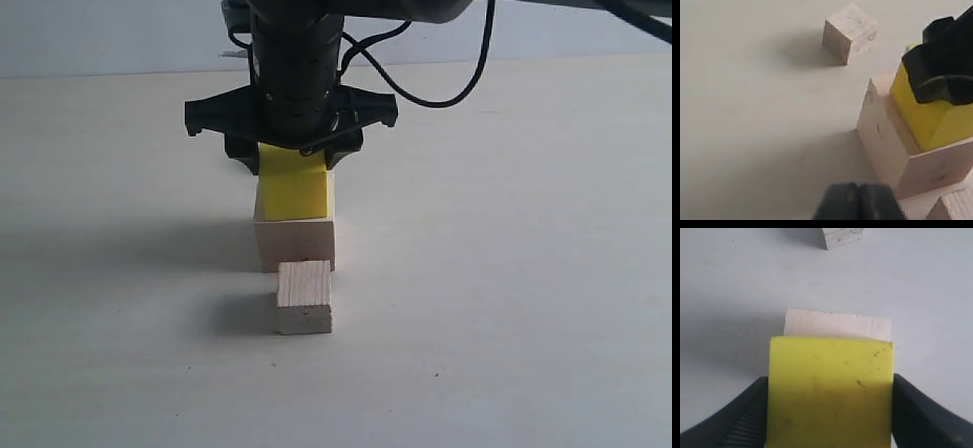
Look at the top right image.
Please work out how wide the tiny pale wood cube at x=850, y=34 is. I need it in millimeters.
53 millimeters wide.

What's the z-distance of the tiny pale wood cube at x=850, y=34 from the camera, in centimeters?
It's 54.7 centimeters away.

